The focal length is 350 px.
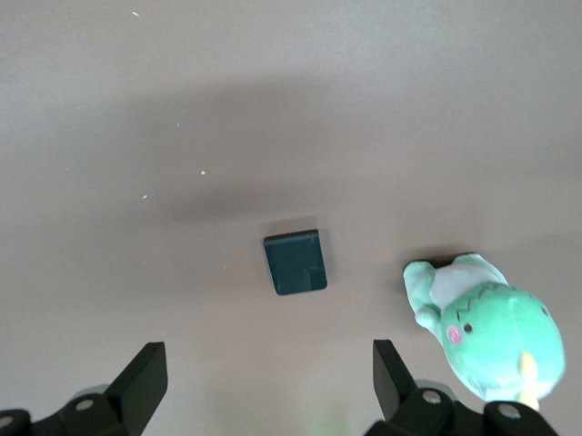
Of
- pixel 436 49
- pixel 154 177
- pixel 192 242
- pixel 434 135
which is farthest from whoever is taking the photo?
pixel 192 242

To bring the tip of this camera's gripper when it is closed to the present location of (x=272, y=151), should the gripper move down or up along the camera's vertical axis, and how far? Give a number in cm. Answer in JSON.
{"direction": "up", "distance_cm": 14.0}

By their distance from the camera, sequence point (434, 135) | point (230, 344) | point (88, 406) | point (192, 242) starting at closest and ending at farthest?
point (88, 406)
point (434, 135)
point (192, 242)
point (230, 344)

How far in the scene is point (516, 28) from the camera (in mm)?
356

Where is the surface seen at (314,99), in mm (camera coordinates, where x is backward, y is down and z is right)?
(-390, -133, 23)

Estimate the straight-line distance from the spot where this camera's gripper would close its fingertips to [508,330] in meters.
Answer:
0.245

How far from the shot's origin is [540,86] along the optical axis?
1.235 feet

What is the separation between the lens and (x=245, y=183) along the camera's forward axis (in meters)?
0.431

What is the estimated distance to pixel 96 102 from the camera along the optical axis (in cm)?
39.8

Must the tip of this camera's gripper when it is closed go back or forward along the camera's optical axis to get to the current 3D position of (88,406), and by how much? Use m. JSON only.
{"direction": "back", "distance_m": 0.062}

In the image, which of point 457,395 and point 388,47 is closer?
point 388,47

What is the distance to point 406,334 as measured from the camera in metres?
0.514

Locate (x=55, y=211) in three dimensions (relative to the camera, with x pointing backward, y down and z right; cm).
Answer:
(-45.4, -1.1, -30.9)

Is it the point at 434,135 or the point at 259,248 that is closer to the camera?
the point at 434,135

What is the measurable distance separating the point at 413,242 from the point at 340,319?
0.153 m

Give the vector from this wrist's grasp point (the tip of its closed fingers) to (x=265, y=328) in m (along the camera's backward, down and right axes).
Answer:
(-0.355, 0.101, -0.029)

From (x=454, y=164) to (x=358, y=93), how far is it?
0.142 metres

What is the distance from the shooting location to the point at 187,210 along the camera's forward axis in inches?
17.63

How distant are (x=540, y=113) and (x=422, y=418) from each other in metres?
0.416

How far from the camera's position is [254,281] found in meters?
0.487

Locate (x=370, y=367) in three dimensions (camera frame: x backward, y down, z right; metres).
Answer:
(-0.541, 0.229, 0.120)

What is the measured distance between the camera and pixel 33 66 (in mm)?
386

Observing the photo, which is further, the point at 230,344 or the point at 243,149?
the point at 230,344

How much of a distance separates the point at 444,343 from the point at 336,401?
28.5cm

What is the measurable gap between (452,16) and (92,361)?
0.678 m

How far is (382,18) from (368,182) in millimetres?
174

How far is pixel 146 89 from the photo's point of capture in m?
0.391
